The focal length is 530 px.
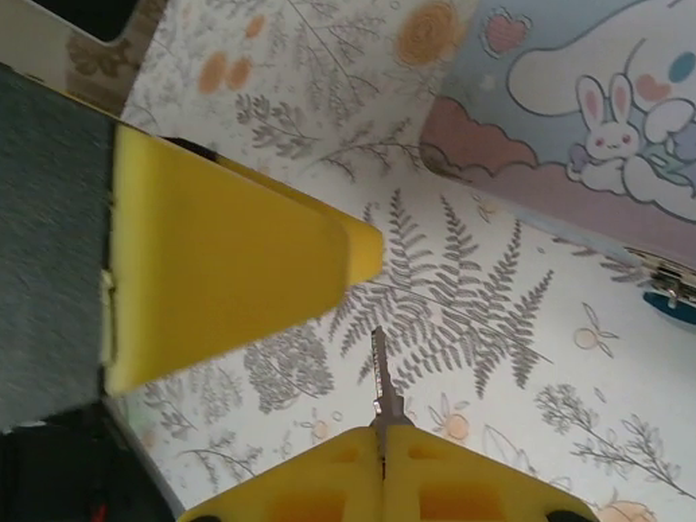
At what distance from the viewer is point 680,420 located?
17.2cm

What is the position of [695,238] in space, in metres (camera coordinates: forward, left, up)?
(0.117, -0.081, 0.005)

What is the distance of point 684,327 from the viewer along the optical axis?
0.580ft

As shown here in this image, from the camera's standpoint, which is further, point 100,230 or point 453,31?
point 453,31

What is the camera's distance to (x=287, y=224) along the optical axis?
0.080 m

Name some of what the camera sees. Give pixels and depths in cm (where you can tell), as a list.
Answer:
- tiny dark metal key (381, 366)
- pastel cartoon tin (641, 92): 13.2 cm
- padlock (688, 314): 15.3 cm

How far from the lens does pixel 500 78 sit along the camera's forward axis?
0.531ft

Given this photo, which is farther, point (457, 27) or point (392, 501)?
point (457, 27)

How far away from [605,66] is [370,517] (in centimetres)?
13.3

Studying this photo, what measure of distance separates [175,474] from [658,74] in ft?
1.139

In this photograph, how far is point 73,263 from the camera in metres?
0.067

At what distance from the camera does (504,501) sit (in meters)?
0.066

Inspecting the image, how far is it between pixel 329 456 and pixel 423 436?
0.016 meters

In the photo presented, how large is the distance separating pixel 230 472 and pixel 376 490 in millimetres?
273

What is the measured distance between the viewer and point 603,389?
0.190 m

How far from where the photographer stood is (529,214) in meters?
0.155

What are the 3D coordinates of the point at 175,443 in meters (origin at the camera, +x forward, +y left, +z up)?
(0.357, 0.115, -0.122)

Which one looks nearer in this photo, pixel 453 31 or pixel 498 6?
pixel 498 6
